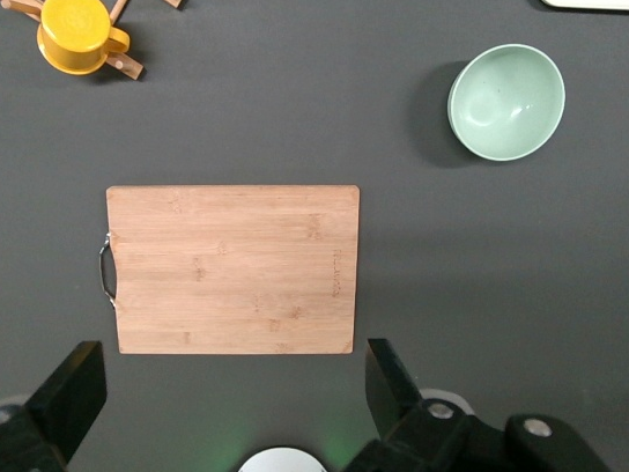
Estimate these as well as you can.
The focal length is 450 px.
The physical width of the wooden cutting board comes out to 32.4 centimetres.
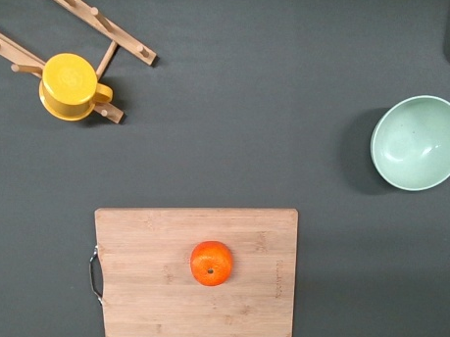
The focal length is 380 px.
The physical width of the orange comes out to 6.5 centimetres.
